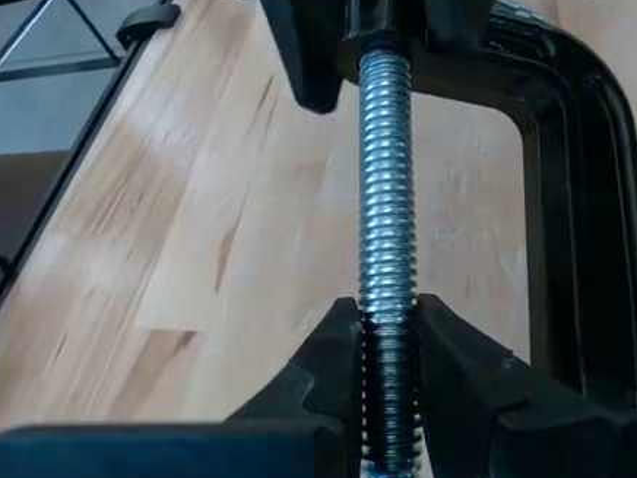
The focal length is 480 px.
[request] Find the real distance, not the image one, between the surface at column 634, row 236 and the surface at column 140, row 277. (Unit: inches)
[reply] Roughly 9.2 inches
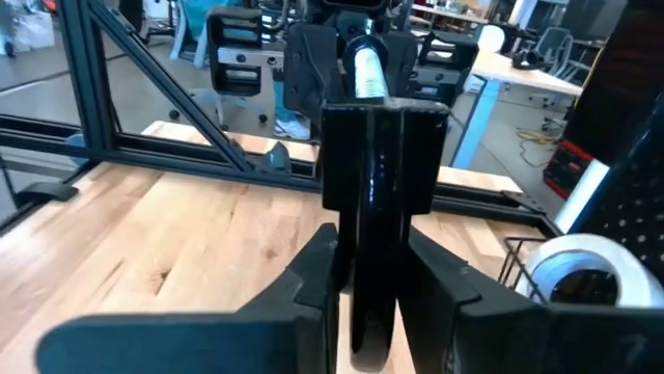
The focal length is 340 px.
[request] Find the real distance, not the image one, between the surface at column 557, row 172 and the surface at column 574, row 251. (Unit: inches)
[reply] Roughly 91.0 inches
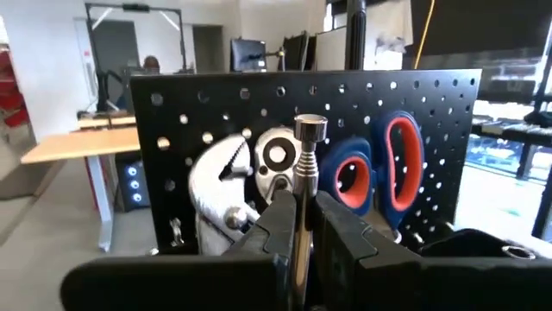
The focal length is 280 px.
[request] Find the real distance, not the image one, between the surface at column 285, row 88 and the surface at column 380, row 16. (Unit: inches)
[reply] Roughly 175.7 inches
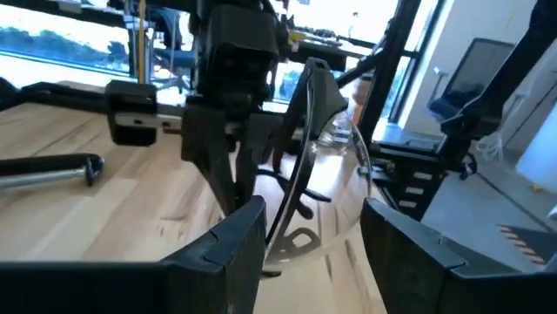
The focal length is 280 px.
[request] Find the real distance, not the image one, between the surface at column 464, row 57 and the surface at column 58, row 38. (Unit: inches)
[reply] Roughly 158.3 inches
